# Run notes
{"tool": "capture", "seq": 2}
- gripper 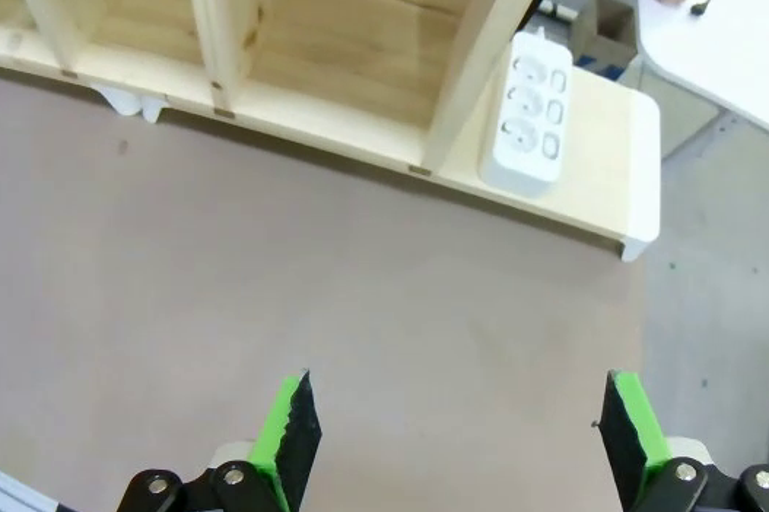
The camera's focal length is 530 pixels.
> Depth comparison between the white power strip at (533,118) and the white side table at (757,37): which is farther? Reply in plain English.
I think the white side table.
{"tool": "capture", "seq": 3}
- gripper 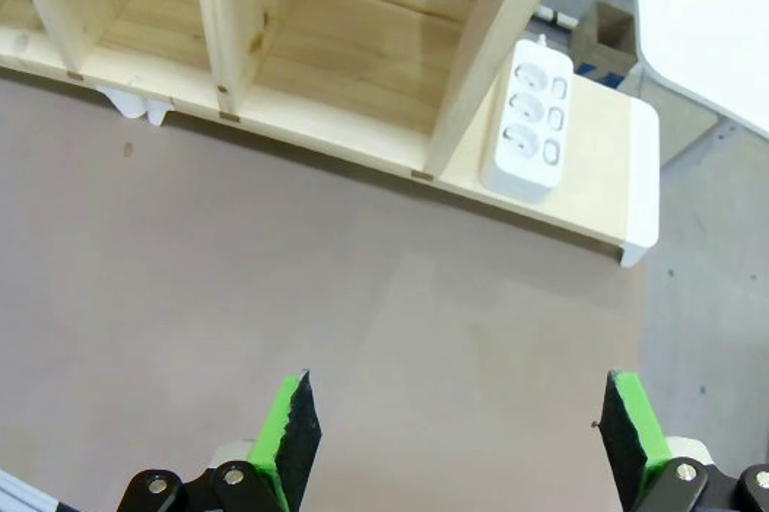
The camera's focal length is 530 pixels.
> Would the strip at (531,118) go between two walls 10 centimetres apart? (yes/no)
Yes.
